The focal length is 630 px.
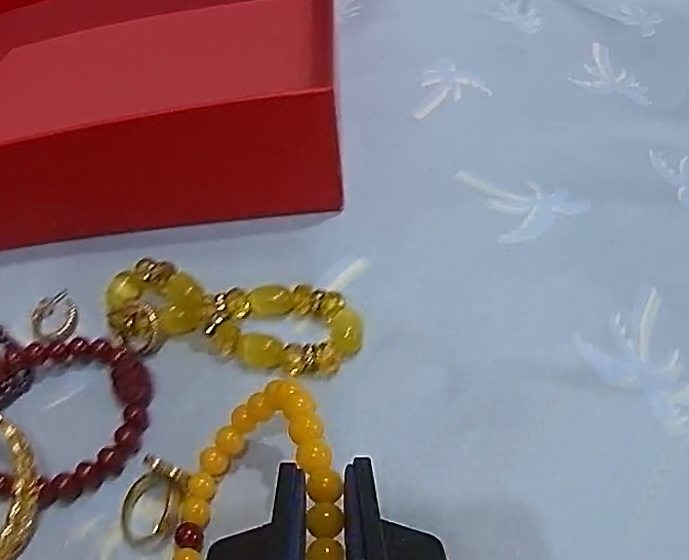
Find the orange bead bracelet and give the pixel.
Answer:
(267, 433)

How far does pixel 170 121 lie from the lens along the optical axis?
0.639ft

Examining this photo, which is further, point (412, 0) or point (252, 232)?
point (412, 0)

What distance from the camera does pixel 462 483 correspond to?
0.15 metres

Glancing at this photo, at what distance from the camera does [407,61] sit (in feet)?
1.02

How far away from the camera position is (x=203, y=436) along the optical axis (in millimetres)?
171

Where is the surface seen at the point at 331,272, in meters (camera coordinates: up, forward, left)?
(0.003, 0.209, 0.004)

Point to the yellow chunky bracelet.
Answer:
[250,319]

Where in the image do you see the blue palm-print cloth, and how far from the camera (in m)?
(681, 306), 0.189 m

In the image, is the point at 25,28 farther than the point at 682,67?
Yes

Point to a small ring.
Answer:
(148, 511)

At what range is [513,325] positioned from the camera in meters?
0.19

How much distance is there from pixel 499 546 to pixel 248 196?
5.56 inches

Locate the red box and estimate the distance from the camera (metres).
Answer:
(117, 130), 0.195 metres

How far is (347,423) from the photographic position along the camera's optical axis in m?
0.17

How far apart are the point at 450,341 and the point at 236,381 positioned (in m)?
0.07

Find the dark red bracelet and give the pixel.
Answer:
(78,411)

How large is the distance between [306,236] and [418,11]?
0.20 metres

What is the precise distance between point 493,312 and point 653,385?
0.05 m

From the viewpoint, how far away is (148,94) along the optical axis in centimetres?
31.1

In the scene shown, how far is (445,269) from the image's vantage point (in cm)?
20.6

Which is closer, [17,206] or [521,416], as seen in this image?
[521,416]

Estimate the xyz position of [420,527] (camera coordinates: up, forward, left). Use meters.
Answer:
(-0.061, 0.147, -0.019)
